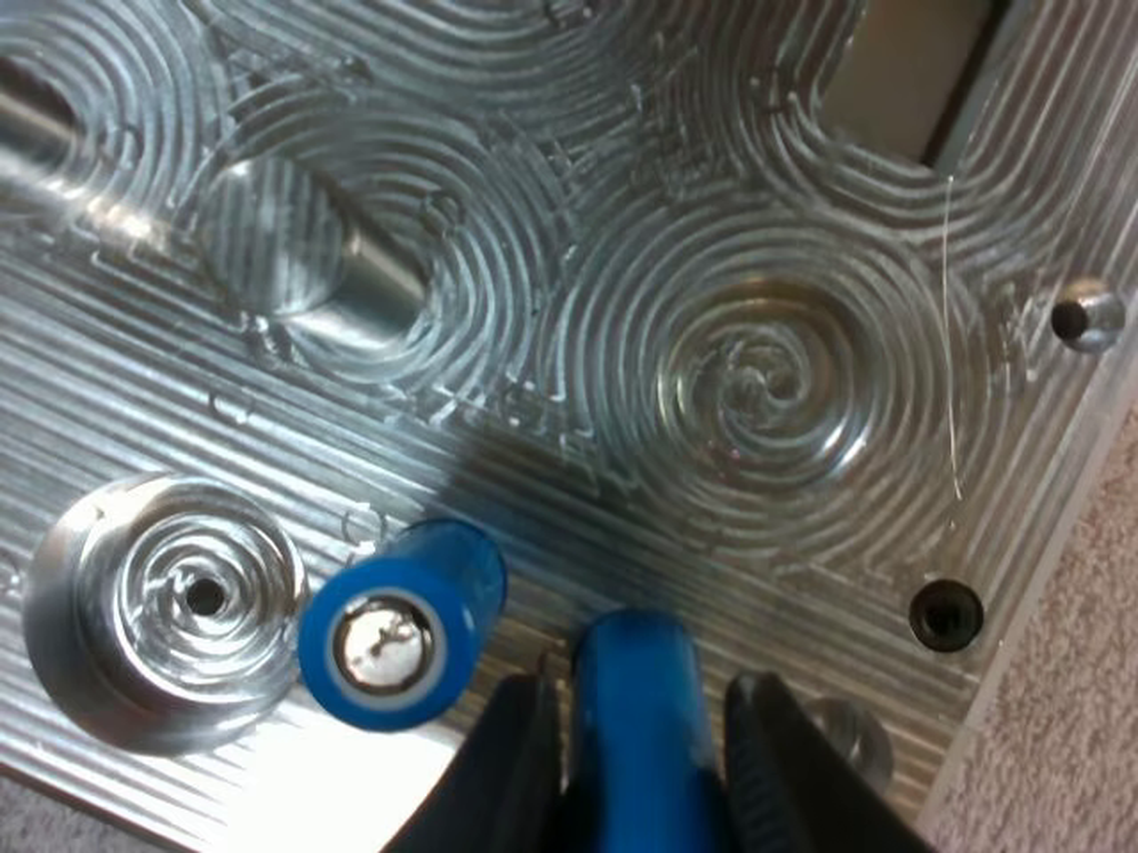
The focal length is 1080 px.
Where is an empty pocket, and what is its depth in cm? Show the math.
Position in the image: (162, 605)
Edges: (146, 755), (179, 474)
Apparent size = sqrt((179 - 146)**2 + (755 - 474)**2) = 283 px
Real size ~ 4.1 cm
Depth = focal length * real size / apparent size = 1080 * 4.1 / 283 = 15.6 cm
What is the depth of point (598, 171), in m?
0.155
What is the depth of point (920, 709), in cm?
15.7
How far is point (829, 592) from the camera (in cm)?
15.7
